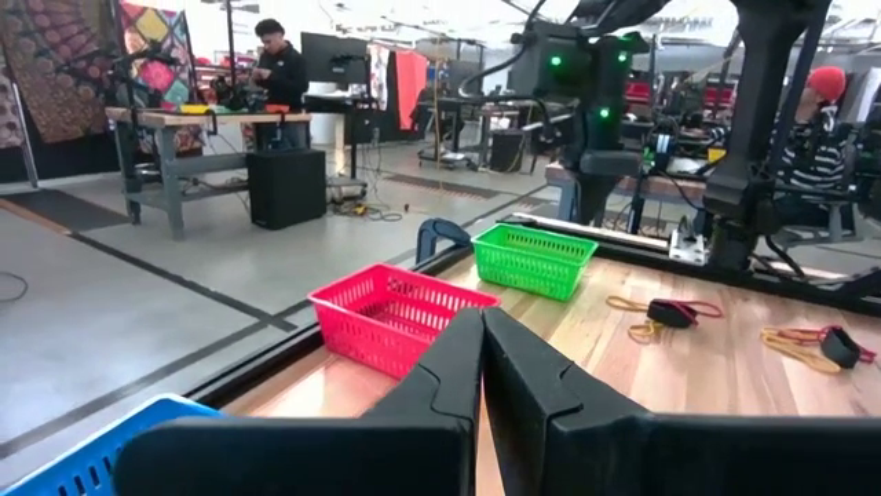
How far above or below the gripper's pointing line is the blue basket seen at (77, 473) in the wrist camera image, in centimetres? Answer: 12.9 cm down
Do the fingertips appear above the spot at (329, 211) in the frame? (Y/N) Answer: N
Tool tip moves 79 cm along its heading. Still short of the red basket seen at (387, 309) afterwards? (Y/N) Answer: N
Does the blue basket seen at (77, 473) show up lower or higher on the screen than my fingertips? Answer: lower
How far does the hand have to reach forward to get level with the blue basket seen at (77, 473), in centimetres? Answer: 7.7 cm
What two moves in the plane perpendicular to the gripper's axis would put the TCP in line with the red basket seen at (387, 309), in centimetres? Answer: 7.3 cm to the left / 17.1 cm down
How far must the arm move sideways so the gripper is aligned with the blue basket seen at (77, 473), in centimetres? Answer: 19.8 cm to the left
